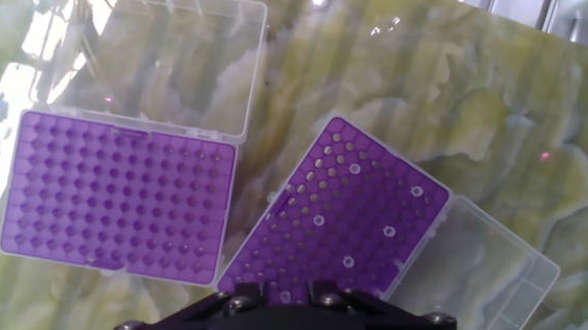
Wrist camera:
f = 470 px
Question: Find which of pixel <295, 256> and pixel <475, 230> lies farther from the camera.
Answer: pixel <475, 230>

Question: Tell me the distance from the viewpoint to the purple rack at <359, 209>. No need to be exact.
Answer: 10in

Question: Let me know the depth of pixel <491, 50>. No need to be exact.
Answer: 12in

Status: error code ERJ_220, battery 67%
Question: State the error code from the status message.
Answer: ERJ_220

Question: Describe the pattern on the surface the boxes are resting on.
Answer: It has a marbled, stone-like pattern in mottled yellow-green with paler whitish patches.

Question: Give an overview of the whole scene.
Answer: Two purple racks with rows of round holes sit on a shiny marbled surface, each with a clear lid opened out beside it. The one on the left is upright to the view, while the other is turned at an angle. Dark gripper parts reach in from the bottom edge, and bright reflections show near the top.

